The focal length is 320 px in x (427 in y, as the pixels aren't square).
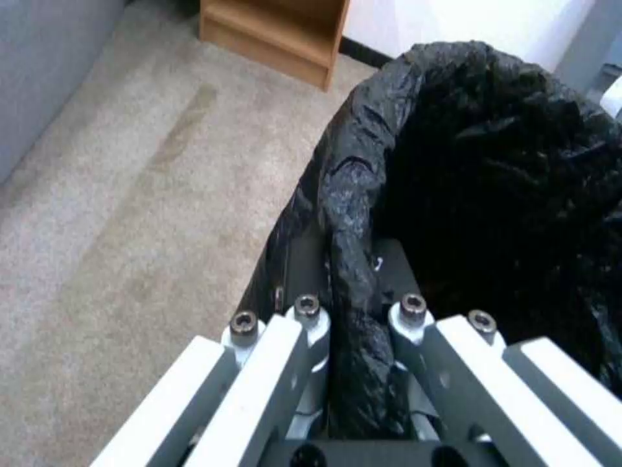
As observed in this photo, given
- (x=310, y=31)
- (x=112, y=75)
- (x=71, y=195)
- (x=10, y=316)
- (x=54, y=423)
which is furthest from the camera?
(x=310, y=31)

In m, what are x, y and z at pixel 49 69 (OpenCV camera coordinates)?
(-0.428, -0.198, 0.507)

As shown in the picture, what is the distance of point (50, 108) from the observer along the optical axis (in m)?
0.526

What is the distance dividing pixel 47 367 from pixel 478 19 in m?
1.359

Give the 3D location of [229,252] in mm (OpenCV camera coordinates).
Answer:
(-132, 24, 496)

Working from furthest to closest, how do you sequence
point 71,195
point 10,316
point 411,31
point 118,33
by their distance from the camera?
point 411,31 > point 118,33 > point 71,195 > point 10,316

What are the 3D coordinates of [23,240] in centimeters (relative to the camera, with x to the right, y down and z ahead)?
(-37.6, 0.8, 40.5)

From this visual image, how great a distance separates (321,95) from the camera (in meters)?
0.935

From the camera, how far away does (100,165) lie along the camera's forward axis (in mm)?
518

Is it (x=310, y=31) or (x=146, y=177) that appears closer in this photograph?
(x=146, y=177)

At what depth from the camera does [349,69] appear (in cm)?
112.1

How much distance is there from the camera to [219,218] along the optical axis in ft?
1.743

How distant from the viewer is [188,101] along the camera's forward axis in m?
0.704

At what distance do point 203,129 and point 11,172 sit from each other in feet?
1.016

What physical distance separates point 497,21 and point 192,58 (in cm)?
104.3

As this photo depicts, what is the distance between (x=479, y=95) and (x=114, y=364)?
0.402m

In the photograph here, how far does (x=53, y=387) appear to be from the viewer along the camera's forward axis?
1.063ft

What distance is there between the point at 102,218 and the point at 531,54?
1400mm

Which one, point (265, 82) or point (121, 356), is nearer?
point (121, 356)

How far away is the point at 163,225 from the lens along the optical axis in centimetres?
48.6

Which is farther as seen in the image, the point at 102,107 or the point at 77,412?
the point at 102,107

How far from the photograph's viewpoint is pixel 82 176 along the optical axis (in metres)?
0.493

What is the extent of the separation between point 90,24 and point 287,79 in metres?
0.480
